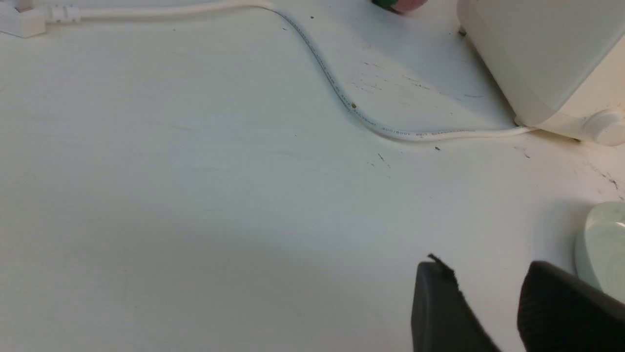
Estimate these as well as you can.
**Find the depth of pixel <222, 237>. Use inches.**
8.1 in

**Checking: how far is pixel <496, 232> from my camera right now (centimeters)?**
29.6 cm

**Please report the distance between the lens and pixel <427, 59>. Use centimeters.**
43.2 cm

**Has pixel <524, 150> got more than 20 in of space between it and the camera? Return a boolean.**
false

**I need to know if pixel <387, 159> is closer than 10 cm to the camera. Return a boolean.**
false

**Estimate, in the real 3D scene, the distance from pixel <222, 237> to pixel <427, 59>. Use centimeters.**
30.9 cm

